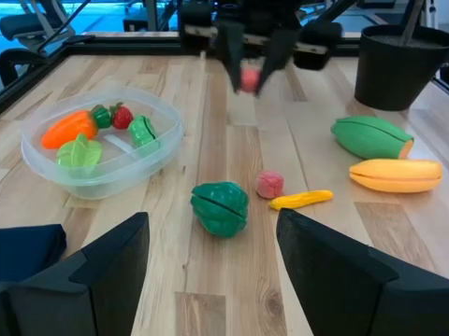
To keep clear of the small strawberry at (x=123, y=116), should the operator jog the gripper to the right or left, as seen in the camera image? right
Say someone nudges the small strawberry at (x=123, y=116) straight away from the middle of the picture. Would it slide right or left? left
